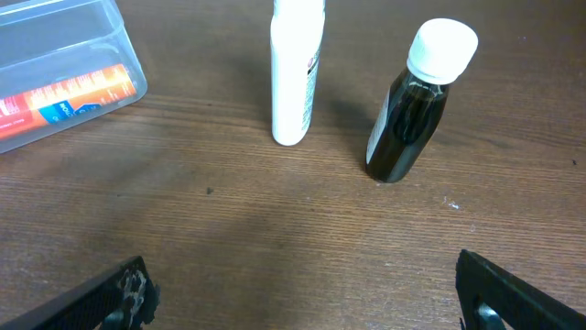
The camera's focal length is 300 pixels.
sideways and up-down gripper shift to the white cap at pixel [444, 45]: Right: 7.7 cm, up: 6.4 cm.
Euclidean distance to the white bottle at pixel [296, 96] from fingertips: 13.5 cm.
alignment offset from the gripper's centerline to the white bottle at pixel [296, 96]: Right: 0.3 cm, up: 2.8 cm.
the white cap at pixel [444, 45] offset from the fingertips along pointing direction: 8.9 cm.
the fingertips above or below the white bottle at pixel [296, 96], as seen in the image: Below.
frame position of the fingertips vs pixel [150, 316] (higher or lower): Higher.
